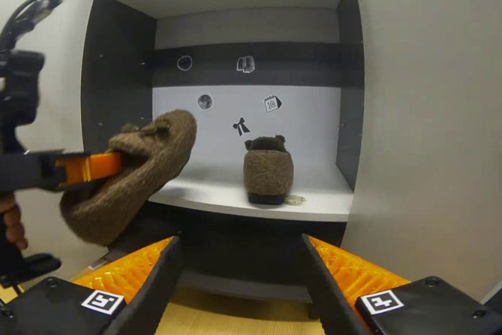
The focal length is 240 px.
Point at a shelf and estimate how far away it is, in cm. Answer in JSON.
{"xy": [210, 197], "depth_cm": 36.2}
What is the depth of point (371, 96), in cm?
25.5
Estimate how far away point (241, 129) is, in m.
0.59
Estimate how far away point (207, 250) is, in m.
0.47
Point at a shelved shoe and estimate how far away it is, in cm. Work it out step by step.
Location: (268, 170)
Opposite edges: (243, 170), (293, 170)
Apparent span = 293 − 243 = 50 px
Actual span ≈ 7.2 cm
Distance = focal length × actual span / apparent span = 240 × 7.2 / 50 = 34.6 cm
